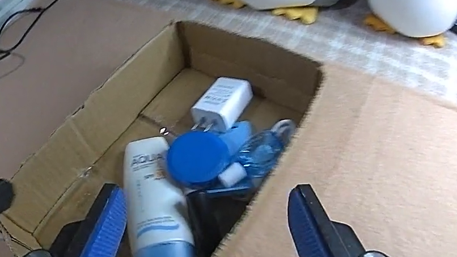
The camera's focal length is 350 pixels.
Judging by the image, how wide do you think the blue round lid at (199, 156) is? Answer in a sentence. The blue round lid at (199, 156) is roughly 0.051 m across.
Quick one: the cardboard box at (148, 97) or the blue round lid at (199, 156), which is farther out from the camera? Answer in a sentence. For the blue round lid at (199, 156) versus the cardboard box at (148, 97), the deeper object is the cardboard box.
